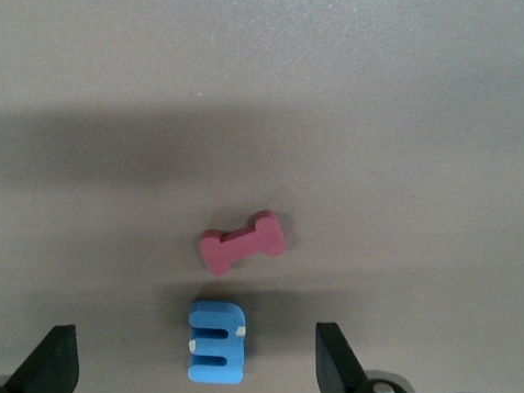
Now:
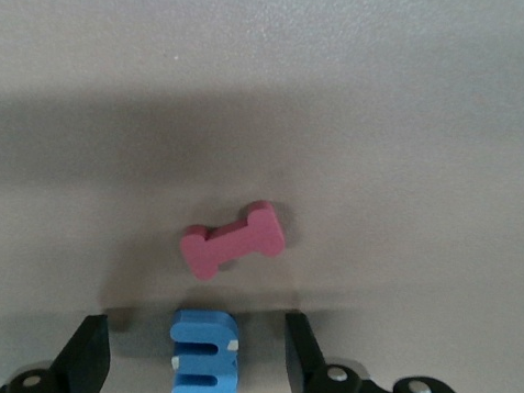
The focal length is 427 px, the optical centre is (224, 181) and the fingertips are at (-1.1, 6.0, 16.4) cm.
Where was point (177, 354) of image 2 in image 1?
[194, 337]
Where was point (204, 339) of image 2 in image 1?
[217, 325]
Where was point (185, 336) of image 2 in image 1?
[200, 323]
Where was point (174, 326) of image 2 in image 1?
[191, 314]
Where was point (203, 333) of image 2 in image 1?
[216, 320]
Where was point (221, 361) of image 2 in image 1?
[231, 344]
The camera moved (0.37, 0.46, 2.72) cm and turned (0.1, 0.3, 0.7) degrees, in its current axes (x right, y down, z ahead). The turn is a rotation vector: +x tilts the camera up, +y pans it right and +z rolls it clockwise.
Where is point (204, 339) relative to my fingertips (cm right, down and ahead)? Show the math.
In image 1: (217, 325)
Lens distortion: small, but the shift is too small to rely on once the turn is undone
Depth: about 14.8 cm
Right of the camera = (x - centre x) * depth / focal length = (204 - 224) * 14.8 / 427 = -0.7 cm
Down from the camera = (y - centre y) * depth / focal length = (339 - 181) * 14.8 / 427 = 5.5 cm
From the fingertips = (right, down, depth) - fingertips = (-0.7, 5.5, 14.8) - (-1.1, 6.0, 16.4) = (0.4, -0.5, -1.6) cm
Between the fingers? yes
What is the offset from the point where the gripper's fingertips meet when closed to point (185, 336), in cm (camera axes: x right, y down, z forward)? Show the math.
In image 1: (200, 323)
Lens distortion: small, but the shift is too small to rely on once the turn is undone
Depth: about 14.8 cm
Right of the camera = (x - centre x) * depth / focal length = (185 - 224) * 14.8 / 427 = -1.4 cm
Down from the camera = (y - centre y) * depth / focal length = (336 - 181) * 14.8 / 427 = 5.4 cm
From the fingertips = (right, down, depth) - fingertips = (-1.4, 5.4, 14.8) - (-1.1, 6.0, 16.4) = (-0.3, -0.6, -1.6) cm
Between the fingers? yes
